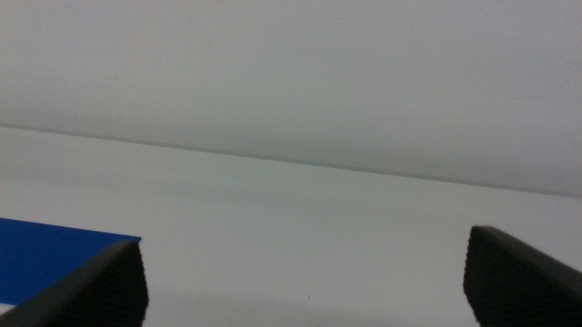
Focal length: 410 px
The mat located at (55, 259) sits 38.7 centimeters from the camera.
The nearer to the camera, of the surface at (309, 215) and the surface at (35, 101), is the surface at (309, 215).
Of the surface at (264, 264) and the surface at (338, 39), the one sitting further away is the surface at (338, 39).
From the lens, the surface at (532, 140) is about 66.0 centimeters away.
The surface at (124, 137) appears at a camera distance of 67.9 centimeters.
